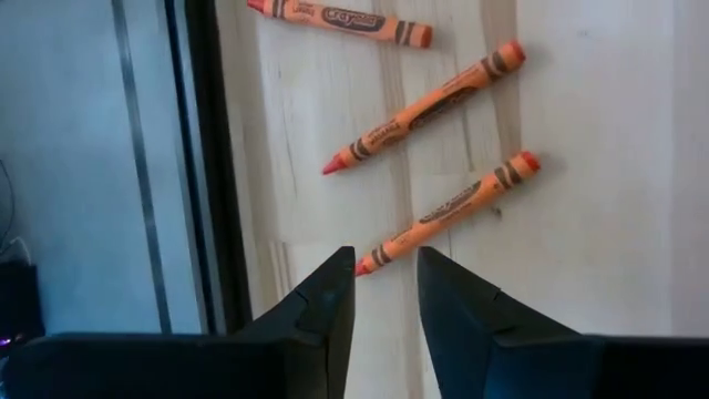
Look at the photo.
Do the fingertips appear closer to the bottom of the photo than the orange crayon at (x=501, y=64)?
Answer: yes
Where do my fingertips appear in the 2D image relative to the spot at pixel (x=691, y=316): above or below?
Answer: above
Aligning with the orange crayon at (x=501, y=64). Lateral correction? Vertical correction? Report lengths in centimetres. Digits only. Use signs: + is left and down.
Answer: [-3.9, -5.8]
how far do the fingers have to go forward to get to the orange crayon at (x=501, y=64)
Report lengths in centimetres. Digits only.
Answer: 3.5
